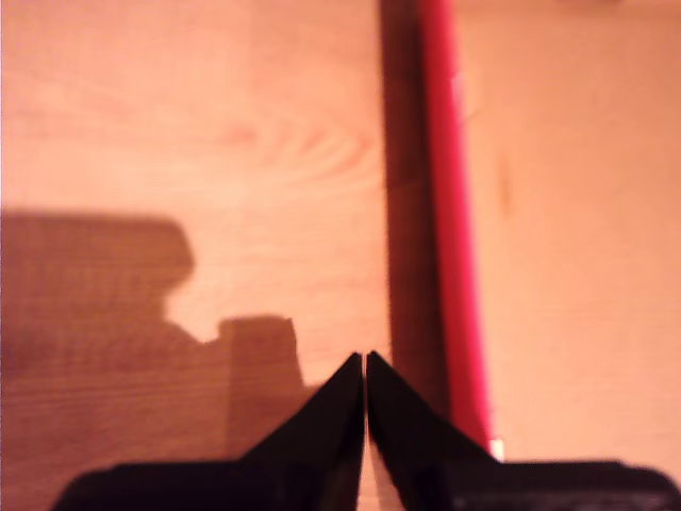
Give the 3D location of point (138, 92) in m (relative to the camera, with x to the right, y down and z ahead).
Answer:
(-0.096, -0.078, 0.218)

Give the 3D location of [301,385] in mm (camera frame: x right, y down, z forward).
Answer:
(-23, 54, 214)

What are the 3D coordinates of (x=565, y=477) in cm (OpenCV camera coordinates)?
(2.4, 2.4, 5.5)

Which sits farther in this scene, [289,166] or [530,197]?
[530,197]

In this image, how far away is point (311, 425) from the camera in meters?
0.09

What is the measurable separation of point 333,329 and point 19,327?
0.406 ft

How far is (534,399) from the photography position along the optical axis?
263 mm

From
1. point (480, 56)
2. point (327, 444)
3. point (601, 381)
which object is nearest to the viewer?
point (327, 444)

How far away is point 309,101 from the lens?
0.26 m

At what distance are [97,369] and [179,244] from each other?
0.06 m

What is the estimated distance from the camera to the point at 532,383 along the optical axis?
26.6cm

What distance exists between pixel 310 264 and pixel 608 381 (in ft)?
0.62

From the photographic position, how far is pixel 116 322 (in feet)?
0.61

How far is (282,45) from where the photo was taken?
0.27 meters

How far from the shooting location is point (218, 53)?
24.4 centimetres

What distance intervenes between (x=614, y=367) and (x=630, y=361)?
0.043ft

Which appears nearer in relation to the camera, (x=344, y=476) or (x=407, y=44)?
(x=344, y=476)

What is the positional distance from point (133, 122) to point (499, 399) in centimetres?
22.4

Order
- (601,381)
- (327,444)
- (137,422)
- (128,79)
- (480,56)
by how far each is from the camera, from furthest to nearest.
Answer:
(480,56) → (601,381) → (128,79) → (137,422) → (327,444)

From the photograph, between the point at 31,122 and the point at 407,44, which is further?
the point at 407,44

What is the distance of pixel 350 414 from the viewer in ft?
0.33

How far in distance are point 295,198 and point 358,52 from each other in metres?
0.11

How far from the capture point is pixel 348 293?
239 mm
